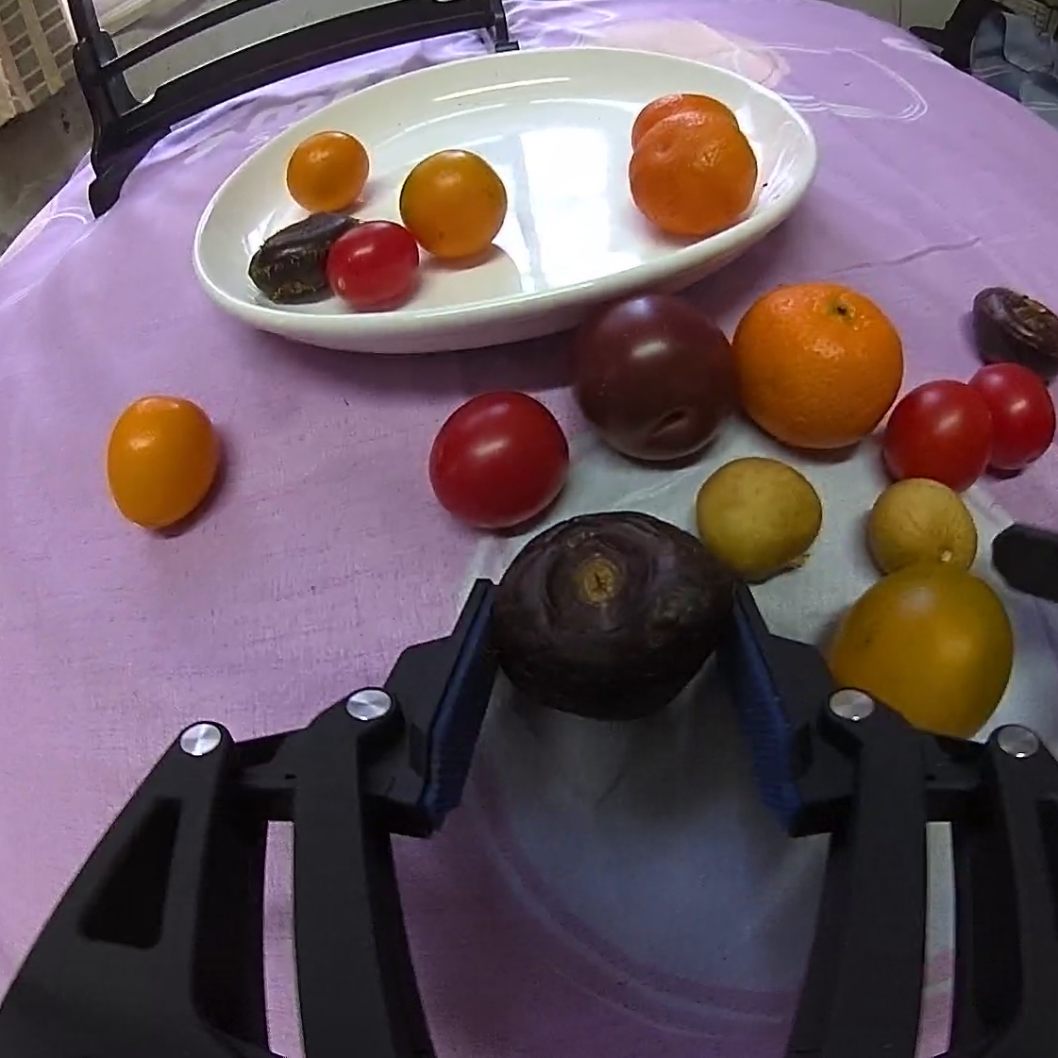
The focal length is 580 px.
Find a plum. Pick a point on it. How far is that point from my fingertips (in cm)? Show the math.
Where the fingertips would meet: at (607, 604), depth ≈ 13.1 cm
Plum: at (651, 377), depth ≈ 12.8 cm
Ahead = object depth − fingertip depth = 12.8 − 13.1 = -0.3 cm
Right of the fingertips ≈ 1.0 cm
Down from the fingertips ≈ -5.2 cm
Straight-line distance = √(ahead² + right² + down²) = √((-0.3)² + 1.0² + (-5.2)²) = 5.3 cm
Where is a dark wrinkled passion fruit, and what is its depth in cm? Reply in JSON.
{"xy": [609, 634], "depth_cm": 9.7}
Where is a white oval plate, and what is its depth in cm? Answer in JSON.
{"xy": [523, 324], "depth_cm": 13.8}
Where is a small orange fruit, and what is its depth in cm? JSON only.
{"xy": [159, 458], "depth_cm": 12.3}
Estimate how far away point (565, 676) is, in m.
0.096
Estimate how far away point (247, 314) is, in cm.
13.8
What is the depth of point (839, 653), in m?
0.099
